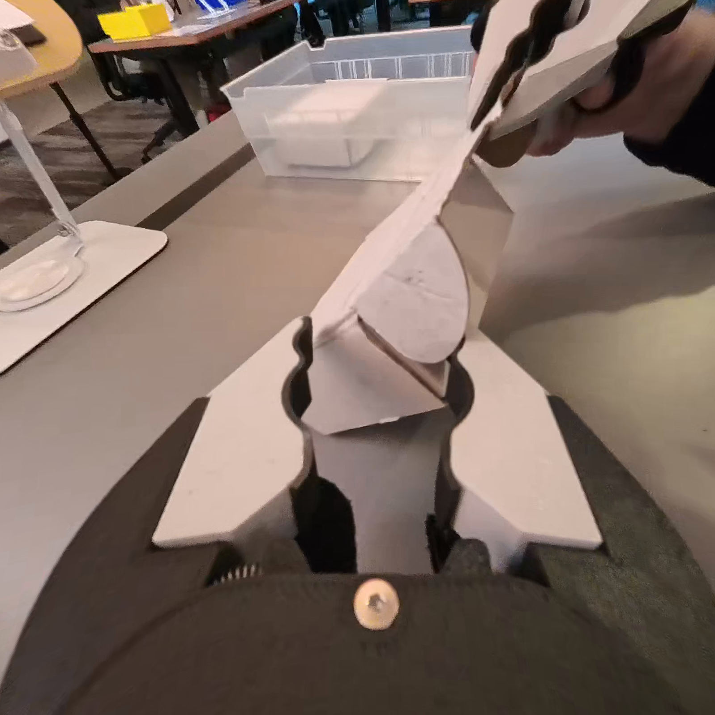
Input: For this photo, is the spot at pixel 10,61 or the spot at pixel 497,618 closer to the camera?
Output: The spot at pixel 497,618 is in front.
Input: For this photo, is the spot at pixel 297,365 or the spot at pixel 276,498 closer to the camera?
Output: The spot at pixel 276,498 is in front.
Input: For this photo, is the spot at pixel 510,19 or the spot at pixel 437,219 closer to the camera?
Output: The spot at pixel 437,219 is in front.
